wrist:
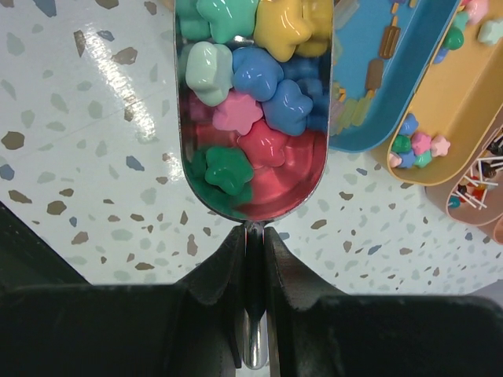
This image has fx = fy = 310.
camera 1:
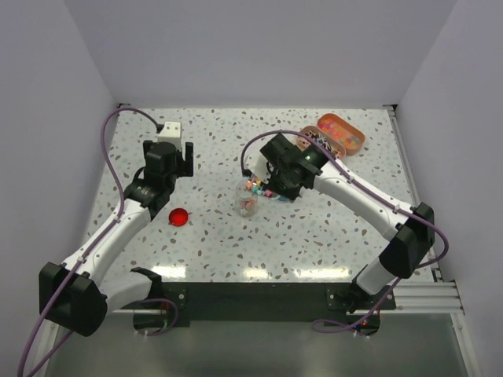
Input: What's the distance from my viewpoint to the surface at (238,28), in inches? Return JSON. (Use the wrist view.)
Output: {"value_in": 4.5}
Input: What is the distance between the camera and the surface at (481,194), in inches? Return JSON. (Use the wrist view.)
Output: {"value_in": 15.2}
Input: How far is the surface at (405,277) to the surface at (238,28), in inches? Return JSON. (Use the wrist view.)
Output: {"value_in": 18.3}
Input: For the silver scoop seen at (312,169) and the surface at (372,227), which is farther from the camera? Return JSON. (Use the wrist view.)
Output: {"value": "surface at (372,227)"}
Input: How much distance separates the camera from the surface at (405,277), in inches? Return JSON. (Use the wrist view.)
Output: {"value_in": 18.5}
